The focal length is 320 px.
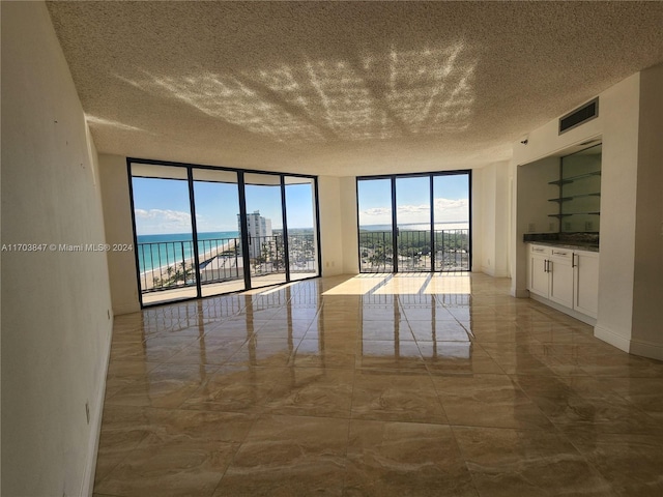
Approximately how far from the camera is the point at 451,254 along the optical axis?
769cm

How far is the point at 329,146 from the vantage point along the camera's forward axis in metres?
4.69

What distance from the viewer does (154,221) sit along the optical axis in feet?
19.9

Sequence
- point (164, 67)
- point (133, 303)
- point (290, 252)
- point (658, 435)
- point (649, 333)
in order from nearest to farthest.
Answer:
point (658, 435)
point (164, 67)
point (649, 333)
point (133, 303)
point (290, 252)

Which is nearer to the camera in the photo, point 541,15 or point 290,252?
point 541,15

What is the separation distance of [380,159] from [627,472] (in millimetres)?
5027

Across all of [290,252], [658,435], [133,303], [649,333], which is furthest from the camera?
[290,252]

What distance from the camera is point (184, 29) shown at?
6.24ft

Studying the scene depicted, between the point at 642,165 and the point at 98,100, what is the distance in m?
4.72

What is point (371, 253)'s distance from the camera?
8070 millimetres

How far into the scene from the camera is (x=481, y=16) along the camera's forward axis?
6.12 ft

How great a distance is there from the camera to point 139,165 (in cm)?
516

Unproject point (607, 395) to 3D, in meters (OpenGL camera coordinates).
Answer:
(1.89, -1.00, -2.19)

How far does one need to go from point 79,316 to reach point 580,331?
173 inches

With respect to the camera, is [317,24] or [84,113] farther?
[84,113]

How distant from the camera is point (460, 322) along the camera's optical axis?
3828mm

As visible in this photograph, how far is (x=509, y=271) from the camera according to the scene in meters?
6.66

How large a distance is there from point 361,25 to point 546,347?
3134 millimetres

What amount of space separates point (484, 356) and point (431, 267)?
16.5ft

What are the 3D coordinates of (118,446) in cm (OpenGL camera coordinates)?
(-123, -114, -185)

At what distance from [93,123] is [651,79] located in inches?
205

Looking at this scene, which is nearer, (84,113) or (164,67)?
(164,67)

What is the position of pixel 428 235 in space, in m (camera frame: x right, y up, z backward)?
(2.30, 0.31, -7.61)
